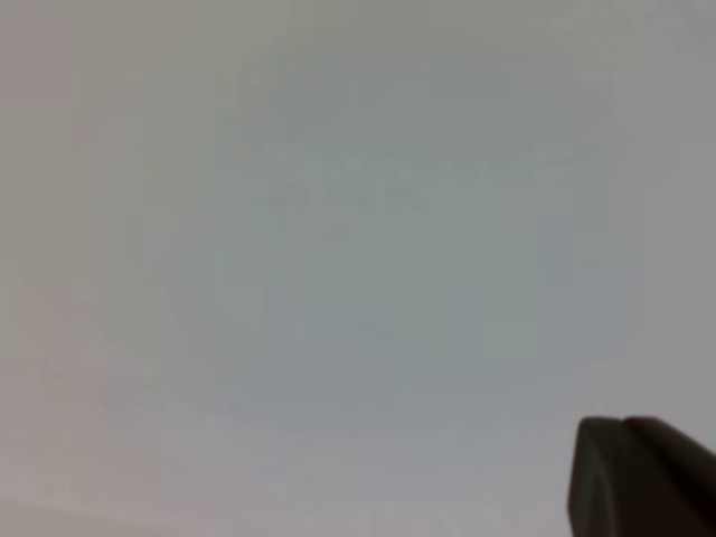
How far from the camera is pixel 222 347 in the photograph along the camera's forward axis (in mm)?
506

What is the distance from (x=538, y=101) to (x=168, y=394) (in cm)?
34.0

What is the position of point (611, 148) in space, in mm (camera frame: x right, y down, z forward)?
(166, -88, 429)

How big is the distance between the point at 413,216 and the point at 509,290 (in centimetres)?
8.6

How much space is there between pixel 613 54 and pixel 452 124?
10.1cm

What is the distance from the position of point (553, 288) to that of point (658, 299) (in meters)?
0.071

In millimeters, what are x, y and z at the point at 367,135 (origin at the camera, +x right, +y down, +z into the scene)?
(14, -98, 436)

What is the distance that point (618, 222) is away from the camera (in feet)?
1.467

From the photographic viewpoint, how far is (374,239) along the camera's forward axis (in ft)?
1.519

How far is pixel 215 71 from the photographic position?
16.70 inches

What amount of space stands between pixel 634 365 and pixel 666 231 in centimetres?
10.1

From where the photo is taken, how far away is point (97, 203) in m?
0.464

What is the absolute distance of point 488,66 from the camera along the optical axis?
41.4 centimetres

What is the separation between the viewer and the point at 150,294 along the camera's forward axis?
492 mm

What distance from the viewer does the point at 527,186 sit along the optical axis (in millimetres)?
442

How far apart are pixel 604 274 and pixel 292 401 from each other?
24.3 cm

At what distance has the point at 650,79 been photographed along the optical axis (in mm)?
411

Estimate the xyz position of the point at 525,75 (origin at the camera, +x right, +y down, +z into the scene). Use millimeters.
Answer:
(109, -129, 415)
